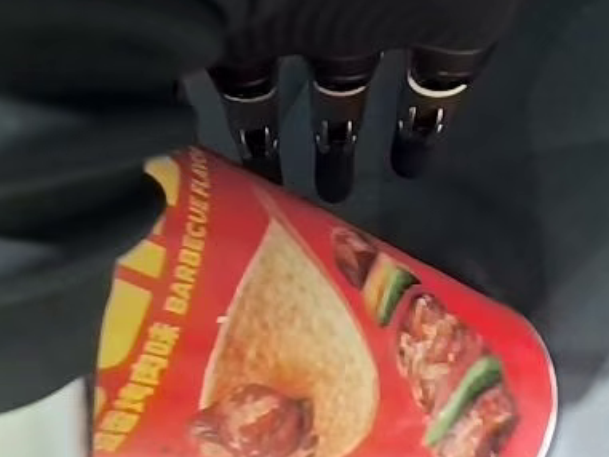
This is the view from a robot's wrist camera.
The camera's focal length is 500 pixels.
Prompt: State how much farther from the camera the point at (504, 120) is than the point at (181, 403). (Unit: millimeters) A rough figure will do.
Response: 95 millimeters

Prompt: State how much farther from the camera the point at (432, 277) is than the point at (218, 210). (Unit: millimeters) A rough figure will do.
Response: 33 millimeters

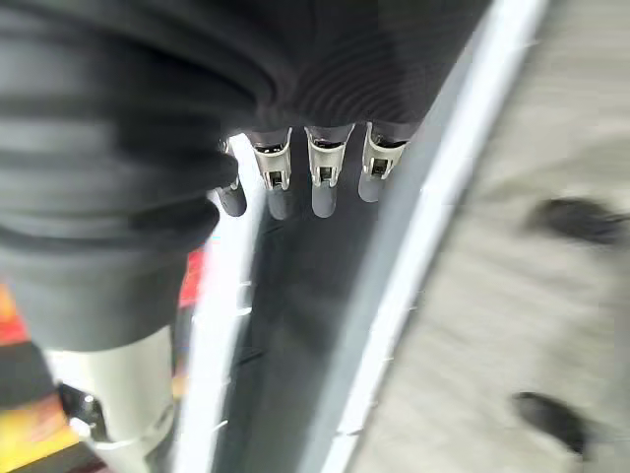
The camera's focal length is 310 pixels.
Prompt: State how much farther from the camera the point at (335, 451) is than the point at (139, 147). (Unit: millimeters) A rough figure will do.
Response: 699 millimeters

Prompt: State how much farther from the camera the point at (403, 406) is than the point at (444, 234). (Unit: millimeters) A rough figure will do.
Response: 123 millimeters

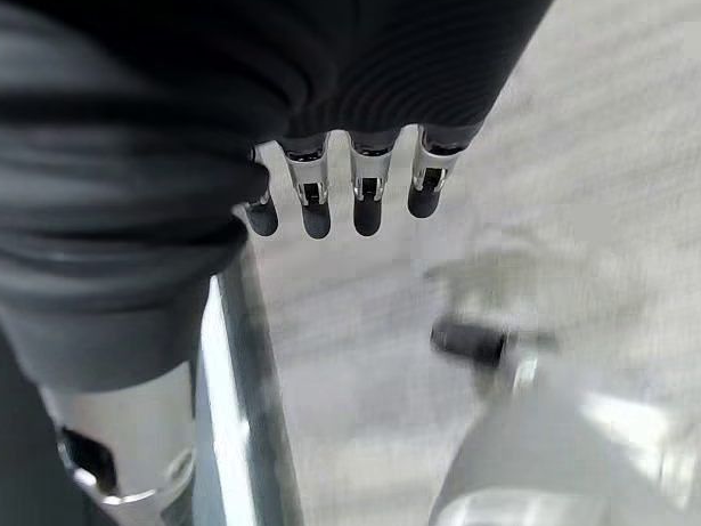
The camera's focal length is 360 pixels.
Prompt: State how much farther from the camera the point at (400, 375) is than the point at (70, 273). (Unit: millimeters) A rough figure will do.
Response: 523 millimeters

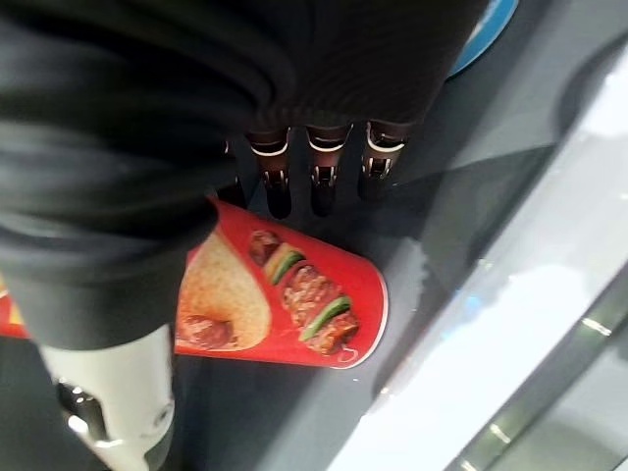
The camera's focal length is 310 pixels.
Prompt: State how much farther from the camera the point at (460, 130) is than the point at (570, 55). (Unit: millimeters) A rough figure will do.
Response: 31 millimeters

